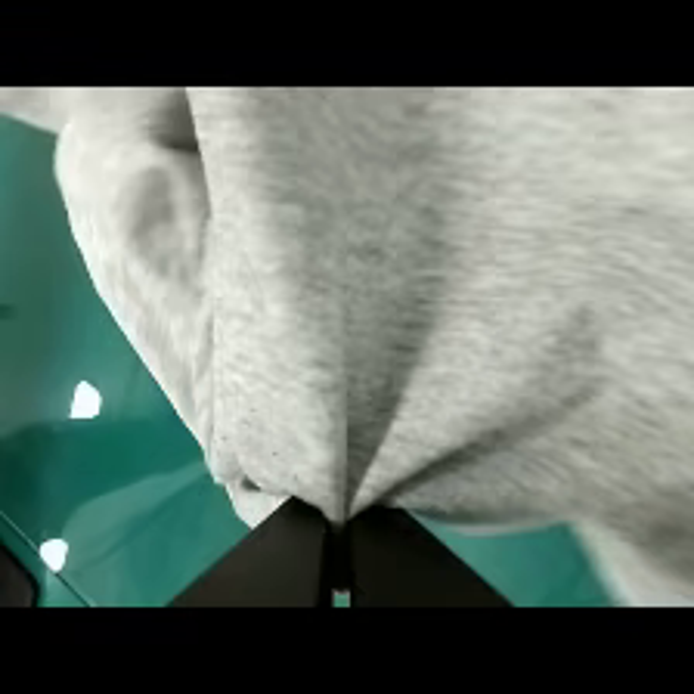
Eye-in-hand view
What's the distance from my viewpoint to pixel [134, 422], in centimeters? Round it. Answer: 34 cm
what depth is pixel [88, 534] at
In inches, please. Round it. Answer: 15 in
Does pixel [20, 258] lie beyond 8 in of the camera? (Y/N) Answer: Y
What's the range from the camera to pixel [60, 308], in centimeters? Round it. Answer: 36 cm
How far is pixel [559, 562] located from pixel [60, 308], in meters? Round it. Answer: 0.26 m
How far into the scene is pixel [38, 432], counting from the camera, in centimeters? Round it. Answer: 40 cm
